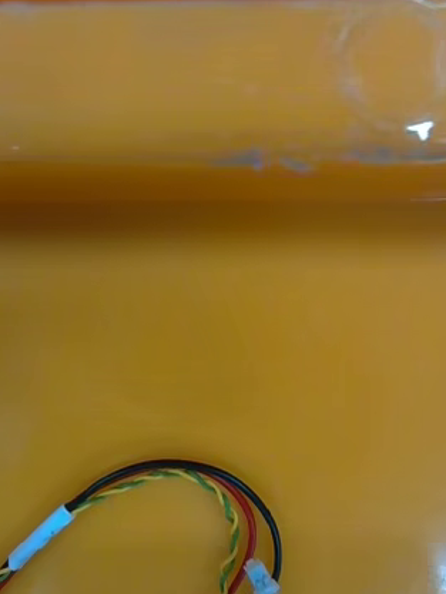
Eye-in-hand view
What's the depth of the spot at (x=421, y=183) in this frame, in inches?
Maybe 5.0 in.

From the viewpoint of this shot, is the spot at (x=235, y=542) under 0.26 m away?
yes

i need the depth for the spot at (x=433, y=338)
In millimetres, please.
132 mm.

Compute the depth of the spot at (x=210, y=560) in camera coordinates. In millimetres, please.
I'd say 143 mm.

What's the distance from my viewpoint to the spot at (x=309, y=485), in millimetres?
Its depth is about 139 mm.

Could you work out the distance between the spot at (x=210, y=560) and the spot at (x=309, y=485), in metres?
I'd say 0.034 m.

